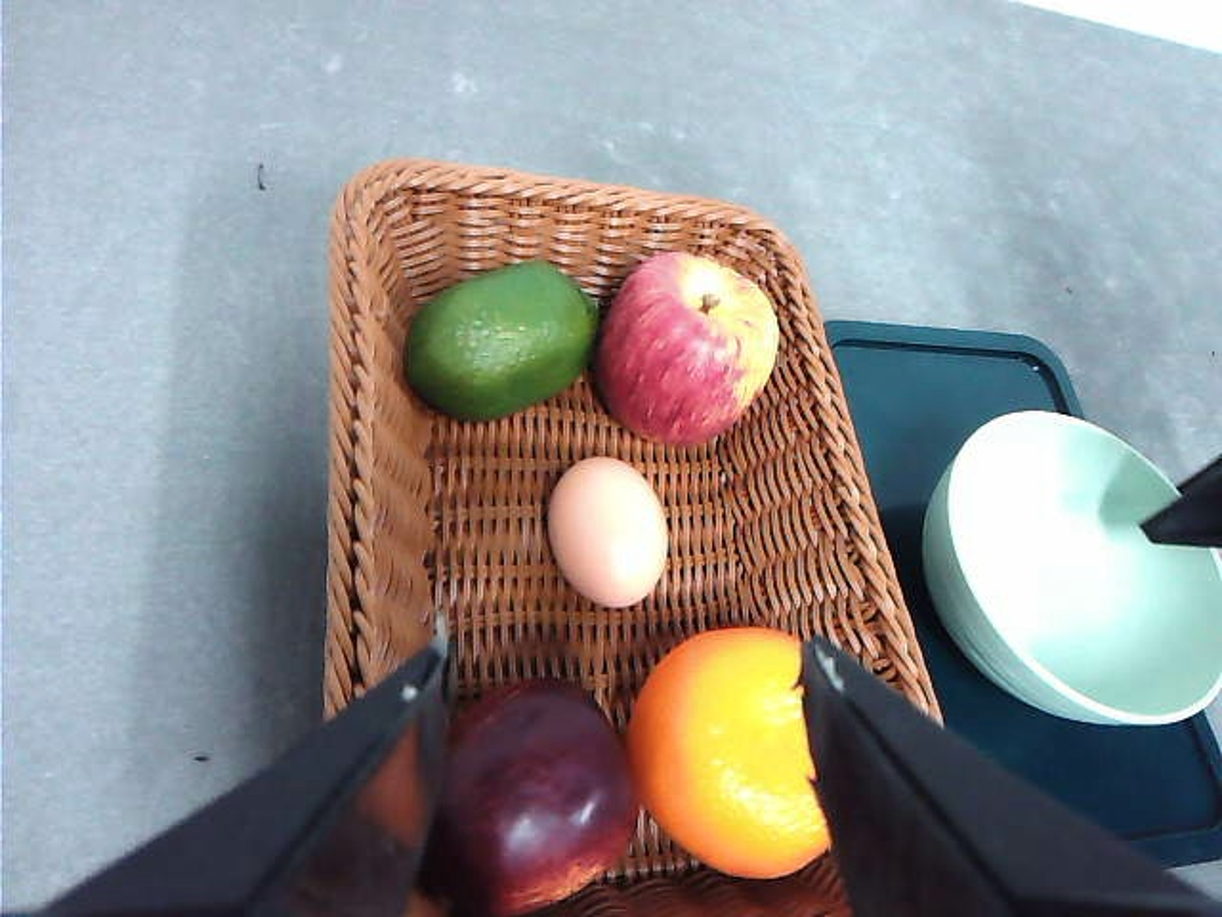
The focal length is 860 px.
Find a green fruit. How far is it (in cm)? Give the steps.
Position in the image: (499, 342)
Endpoints: (407, 377), (594, 305)
Size in the image = √((594 - 407)² + (377 - 305)²) = 200 px
Physical size ≈ 7.8 cm
Depth = focal length × physical size / size in the image = 860 × 7.8 / 200 = 33.5 cm
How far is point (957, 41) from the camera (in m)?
0.648
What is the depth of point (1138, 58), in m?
0.727
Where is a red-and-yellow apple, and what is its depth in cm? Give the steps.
Position in the image: (690, 342)
Endpoints: (637, 433), (730, 270)
Size in the image = √((730 - 637)² + (433 - 270)²) = 188 px
Physical size ≈ 7.6 cm
Depth = focal length × physical size / size in the image = 860 × 7.6 / 188 = 34.8 cm
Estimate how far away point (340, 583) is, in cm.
25.8
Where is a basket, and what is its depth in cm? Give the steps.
Position in the image: (440, 497)
Endpoints: (330, 442), (857, 449)
Size in the image = √((857 - 330)² + (449 - 442)²) = 527 px
Physical size ≈ 19.8 cm
Depth = focal length × physical size / size in the image = 860 × 19.8 / 527 = 32.3 cm
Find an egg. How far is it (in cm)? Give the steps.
Position in the image: (604, 511)
Endpoints: (608, 457), (608, 606)
Size in the image = 606 - 457 = 149 px
Physical size ≈ 5.6 cm
Depth = focal length × physical size / size in the image = 860 × 5.6 / 149 = 32.3 cm
